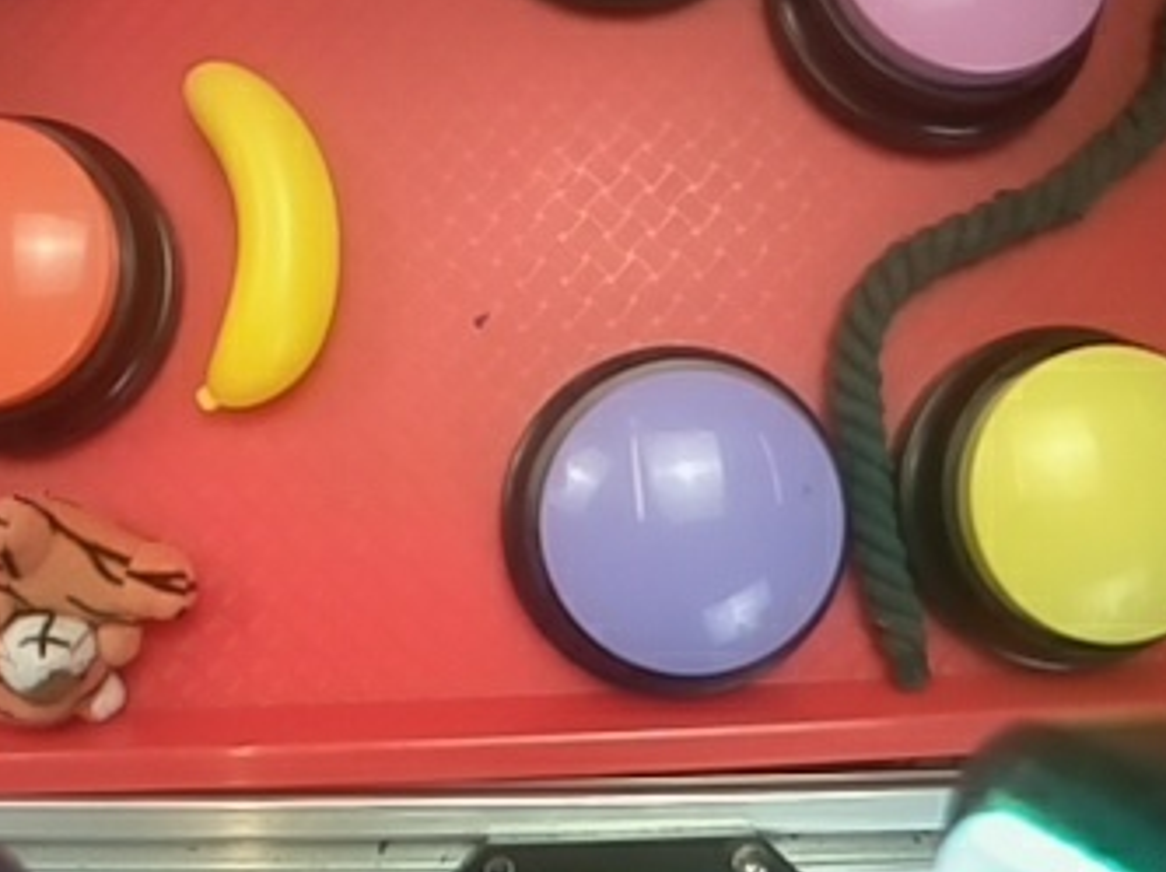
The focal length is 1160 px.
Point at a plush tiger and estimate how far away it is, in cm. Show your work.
Position in the image: (68, 611)
Endpoints: (40, 726), (97, 520)
Size in the image = sqrt((97 - 40)^2 + (726 - 520)^2) = 214 px
Actual size: about 5.2 cm
Depth = focal length * actual size / size in the image = 1160 * 5.2 / 214 = 28.2 cm
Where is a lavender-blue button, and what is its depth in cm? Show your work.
Position in the image: (684, 513)
Endpoints: (505, 521), (845, 521)
Size in the image = 845 - 505 = 340 px
Actual size: about 8.1 cm
Depth = focal length * actual size / size in the image = 1160 * 8.1 / 340 = 27.6 cm
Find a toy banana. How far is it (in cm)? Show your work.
Position in the image: (264, 236)
Endpoints: (258, 76), (273, 398)
Size in the image = sqrt((273 - 258)^2 + (398 - 76)^2) = 322 px
Actual size: about 8.3 cm
Depth = focal length * actual size / size in the image = 1160 * 8.3 / 322 = 29.9 cm
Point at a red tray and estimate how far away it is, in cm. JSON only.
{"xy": [470, 695], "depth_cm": 29.3}
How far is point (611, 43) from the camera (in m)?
0.306
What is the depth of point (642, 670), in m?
0.274
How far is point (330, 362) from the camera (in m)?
0.299
